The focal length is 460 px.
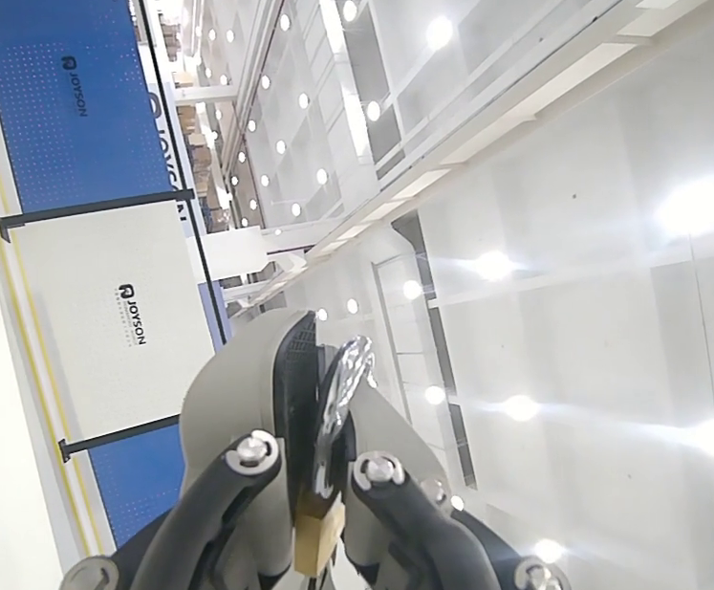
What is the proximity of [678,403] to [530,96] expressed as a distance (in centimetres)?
423.6

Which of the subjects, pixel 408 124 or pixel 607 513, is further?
pixel 408 124

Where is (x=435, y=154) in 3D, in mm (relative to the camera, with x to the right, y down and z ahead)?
(1210, -2166, 7539)

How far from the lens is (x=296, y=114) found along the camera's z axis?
33.827 feet

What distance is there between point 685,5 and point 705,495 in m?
5.41

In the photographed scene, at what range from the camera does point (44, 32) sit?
2.64m

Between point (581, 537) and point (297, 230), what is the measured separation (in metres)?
8.06

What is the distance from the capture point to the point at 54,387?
8.779 feet

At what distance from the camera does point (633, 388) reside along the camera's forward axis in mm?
6210

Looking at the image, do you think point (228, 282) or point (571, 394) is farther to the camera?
point (228, 282)

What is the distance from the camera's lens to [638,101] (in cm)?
560.0

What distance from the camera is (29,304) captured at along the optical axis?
263.9 cm

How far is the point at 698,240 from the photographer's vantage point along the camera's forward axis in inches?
207.37

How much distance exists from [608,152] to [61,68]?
232.06 inches

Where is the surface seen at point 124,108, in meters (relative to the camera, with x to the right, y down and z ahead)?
(-1.415, -1.138, 2.817)

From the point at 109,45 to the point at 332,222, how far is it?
24.491ft

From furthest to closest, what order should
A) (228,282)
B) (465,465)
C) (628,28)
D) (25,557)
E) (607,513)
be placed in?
(228,282), (465,465), (607,513), (628,28), (25,557)

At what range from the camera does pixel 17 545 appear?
376 millimetres

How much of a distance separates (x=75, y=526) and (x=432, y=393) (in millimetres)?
7505

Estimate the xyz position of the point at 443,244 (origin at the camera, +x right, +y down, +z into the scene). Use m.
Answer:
(1.590, -0.922, 8.821)

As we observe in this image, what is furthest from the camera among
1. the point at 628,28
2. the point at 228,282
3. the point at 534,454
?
the point at 228,282

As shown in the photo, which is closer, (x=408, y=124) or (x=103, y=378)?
(x=103, y=378)

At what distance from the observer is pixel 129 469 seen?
9.095ft
